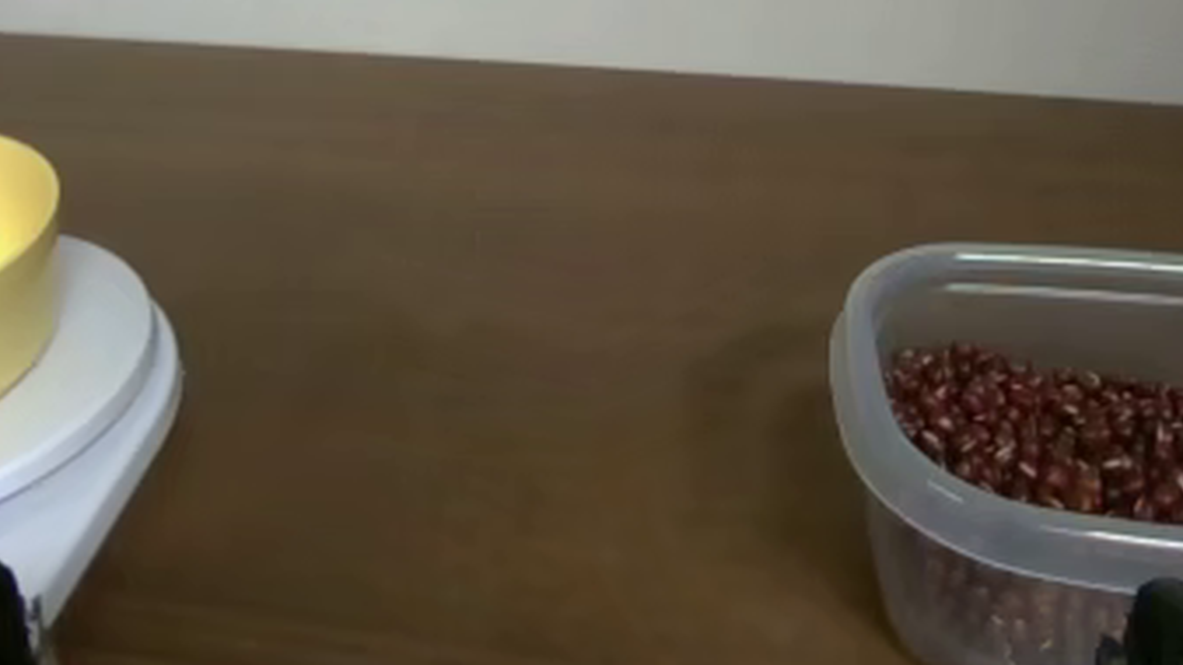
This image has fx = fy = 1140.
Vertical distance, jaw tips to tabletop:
171 millimetres
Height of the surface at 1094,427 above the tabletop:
46 millimetres
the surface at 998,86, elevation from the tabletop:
0 millimetres
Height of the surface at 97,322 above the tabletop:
39 millimetres
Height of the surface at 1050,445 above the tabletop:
46 millimetres
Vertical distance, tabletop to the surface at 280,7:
25 millimetres
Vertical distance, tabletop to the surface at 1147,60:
23 millimetres
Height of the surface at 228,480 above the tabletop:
0 millimetres
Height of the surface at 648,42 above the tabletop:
16 millimetres
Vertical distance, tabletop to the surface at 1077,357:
47 millimetres
